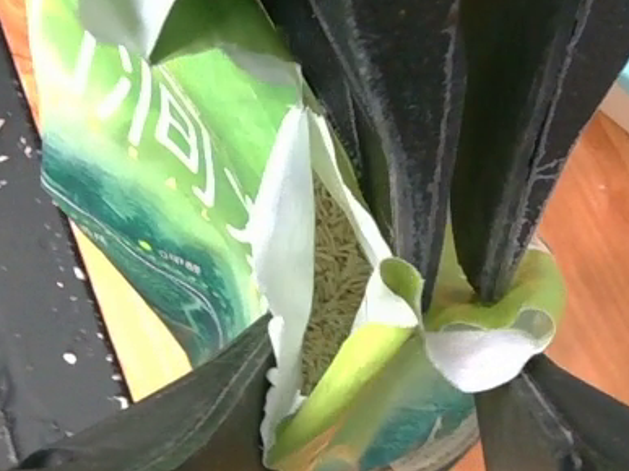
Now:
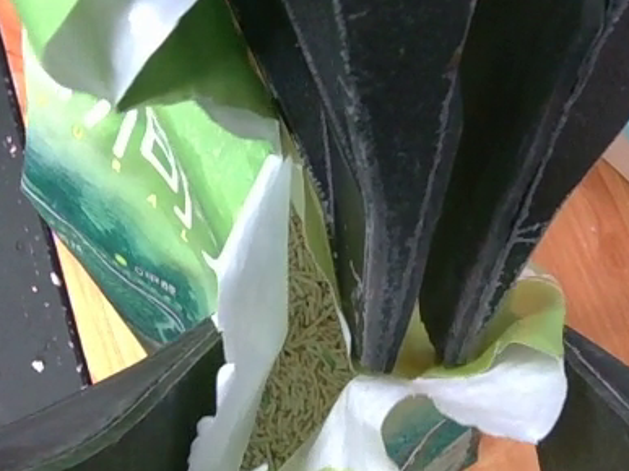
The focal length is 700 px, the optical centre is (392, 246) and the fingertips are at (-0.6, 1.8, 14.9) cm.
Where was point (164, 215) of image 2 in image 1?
[184, 196]
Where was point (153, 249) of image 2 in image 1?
[176, 231]
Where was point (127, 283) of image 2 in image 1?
[152, 268]
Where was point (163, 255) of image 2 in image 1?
[186, 236]
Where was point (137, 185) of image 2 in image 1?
[155, 170]
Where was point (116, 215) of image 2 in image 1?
[136, 202]
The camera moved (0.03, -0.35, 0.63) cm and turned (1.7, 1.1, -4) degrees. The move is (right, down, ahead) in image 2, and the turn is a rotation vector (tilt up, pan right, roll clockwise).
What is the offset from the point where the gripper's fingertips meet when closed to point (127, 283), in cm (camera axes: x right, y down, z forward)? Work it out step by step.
Same point in image 1: (152, 268)
Lens distortion: small
Corrected for the turn = (152, 268) rotated by (-1.7, -1.1, 4) degrees = (135, 272)
Parallax in y = 272 − 283 = -11 px
Pixels from centre = 272 − 246 = 26 px
Depth = (focal length × move down − pixels from centre × move ahead) ÷ parallax = (700 × (-0.35) − 26 × 0.63) ÷ (-11) = (-245 − 16.38) ÷ (-11) = -261.38 ÷ (-11) = 23.8 cm
Right of the camera = (x − centre x) × depth ÷ focal length = (127 − 392) × 23.8 ÷ 700 = -9.0 cm
Down from the camera = (y − centre y) × depth ÷ focal length = (283 − 246) × 23.8 ÷ 700 = 1.3 cm
From the fingertips = (right, down, depth) − fingertips = (-9.0, 1.3, 23.8) − (-0.6, 1.8, 14.9) = (-8.4, -0.5, 8.9) cm
Between the fingers? no
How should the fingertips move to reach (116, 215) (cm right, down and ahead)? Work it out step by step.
Same point in image 1: (136, 202)
Lens distortion: small
Corrected for the turn = (136, 202) rotated by (-1.7, -1.1, 4) degrees = (124, 204)
Parallax in y = 204 − 215 = -11 px
Pixels from centre = 204 − 246 = -42 px
Depth = (focal length × move down − pixels from centre × move ahead) ÷ parallax = (700 × (-0.35) − (-42) × 0.63) ÷ (-11) = (-245 − (-26.46)) ÷ (-11) = -218.54 ÷ (-11) = 19.9 cm
Right of the camera = (x − centre x) × depth ÷ focal length = (116 − 392) × 19.9 ÷ 700 = -7.8 cm
Down from the camera = (y − centre y) × depth ÷ focal length = (215 − 246) × 19.9 ÷ 700 = -0.9 cm
From the fingertips = (right, down, depth) − fingertips = (-7.8, -0.9, 19.9) − (-0.6, 1.8, 14.9) = (-7.2, -2.7, 5.0) cm
Between the fingers? no
